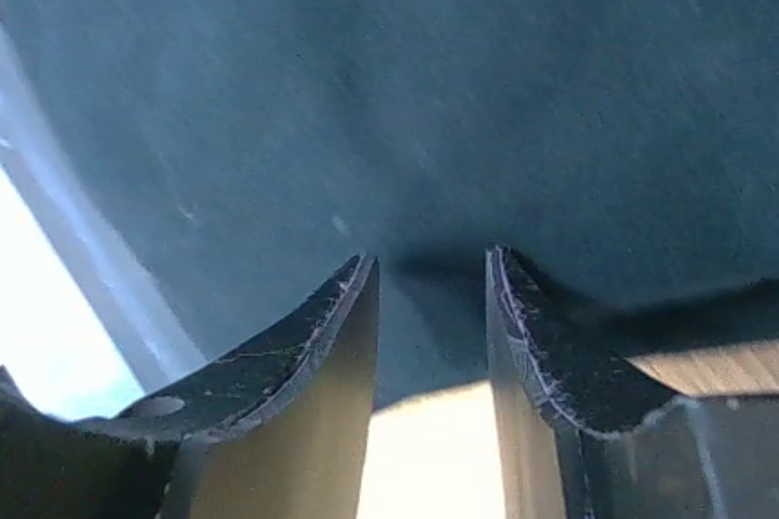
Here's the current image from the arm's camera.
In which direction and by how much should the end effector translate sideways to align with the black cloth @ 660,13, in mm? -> right 38 mm
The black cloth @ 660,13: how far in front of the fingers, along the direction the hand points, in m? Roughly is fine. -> about 0.01 m
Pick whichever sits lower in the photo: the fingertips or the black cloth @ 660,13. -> the fingertips
